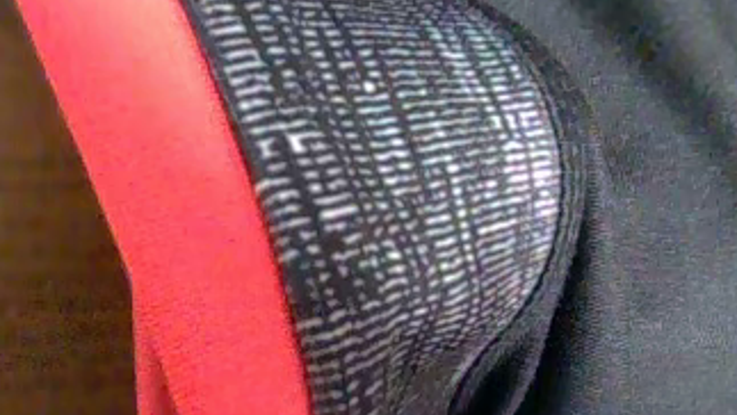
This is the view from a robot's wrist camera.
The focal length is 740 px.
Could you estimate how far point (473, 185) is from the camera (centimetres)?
9.1 cm
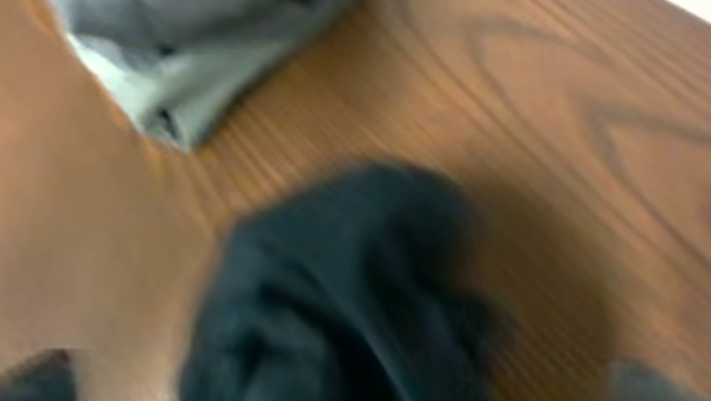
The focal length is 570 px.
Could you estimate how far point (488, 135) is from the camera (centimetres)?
39.8 cm
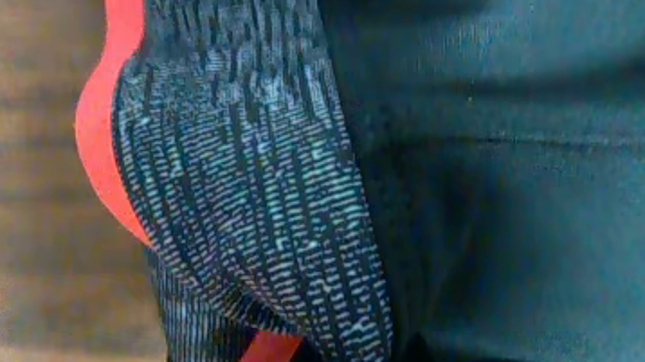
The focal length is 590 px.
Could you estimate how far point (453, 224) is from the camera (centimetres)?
13.5 cm
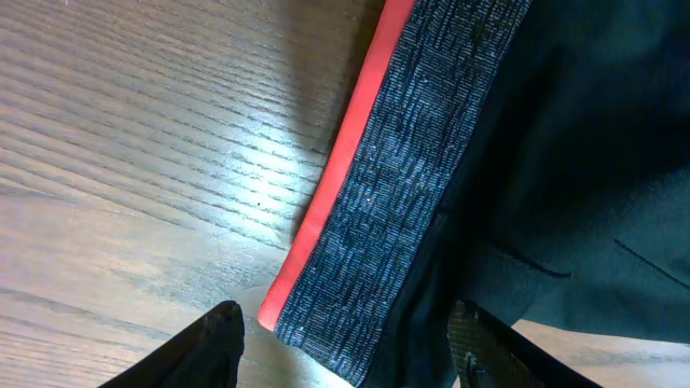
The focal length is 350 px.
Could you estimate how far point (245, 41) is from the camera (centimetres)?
13.3 cm
